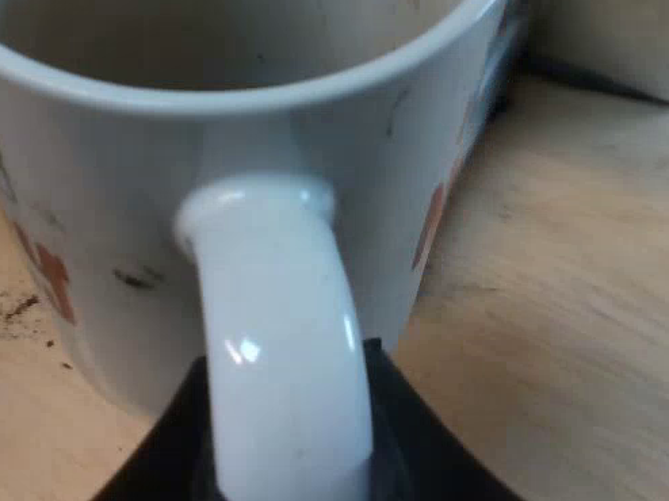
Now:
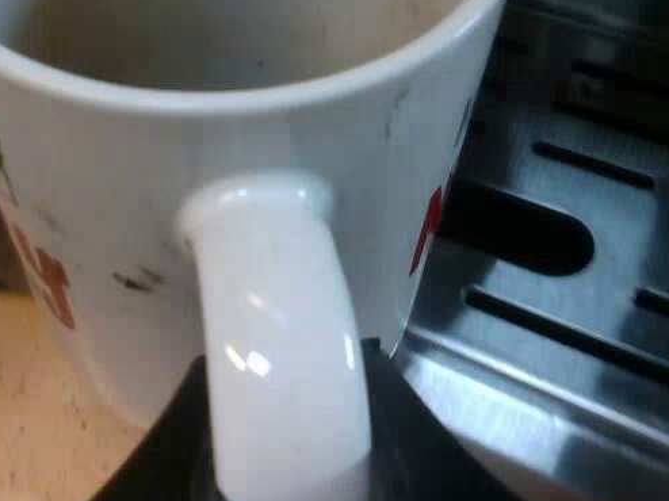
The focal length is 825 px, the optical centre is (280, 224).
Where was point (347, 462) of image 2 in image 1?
moved
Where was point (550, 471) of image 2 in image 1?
hidden
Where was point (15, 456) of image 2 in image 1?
out of view
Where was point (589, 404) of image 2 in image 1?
hidden
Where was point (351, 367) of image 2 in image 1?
moved
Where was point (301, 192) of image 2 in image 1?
moved
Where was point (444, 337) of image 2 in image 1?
hidden
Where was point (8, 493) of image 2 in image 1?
out of view
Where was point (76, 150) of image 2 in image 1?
moved
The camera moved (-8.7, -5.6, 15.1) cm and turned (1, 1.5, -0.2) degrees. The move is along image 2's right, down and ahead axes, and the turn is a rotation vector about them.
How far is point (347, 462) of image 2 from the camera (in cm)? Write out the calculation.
Same point in image 1: it moved, so can't triangulate
Estimated depth ≈ 8.3 cm
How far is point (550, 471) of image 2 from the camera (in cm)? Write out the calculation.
Same point in image 1: hidden, so can't triangulate
Estimated depth ≈ 16.9 cm
